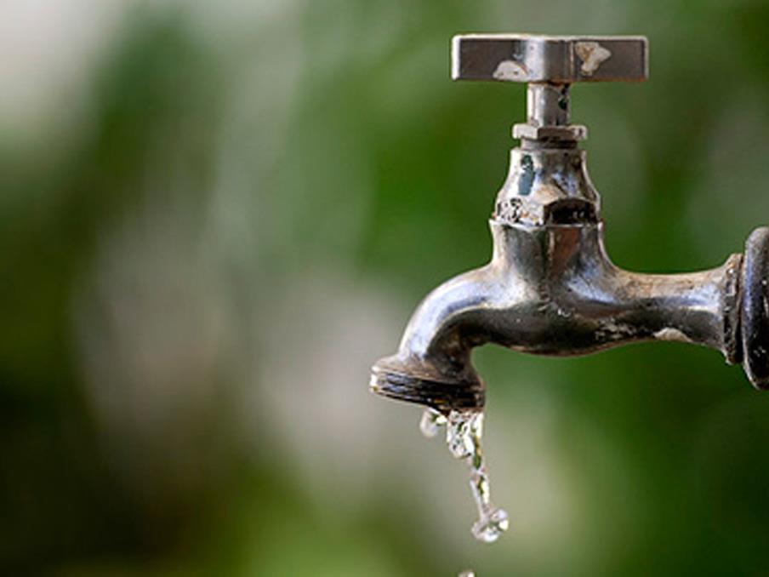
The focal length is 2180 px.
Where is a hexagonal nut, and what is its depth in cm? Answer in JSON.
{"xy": [549, 133], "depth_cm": 51.3}
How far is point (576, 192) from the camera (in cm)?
51.6
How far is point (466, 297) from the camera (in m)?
0.529
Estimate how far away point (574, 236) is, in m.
0.517
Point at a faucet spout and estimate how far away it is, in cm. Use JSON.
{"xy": [551, 311], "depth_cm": 52.1}
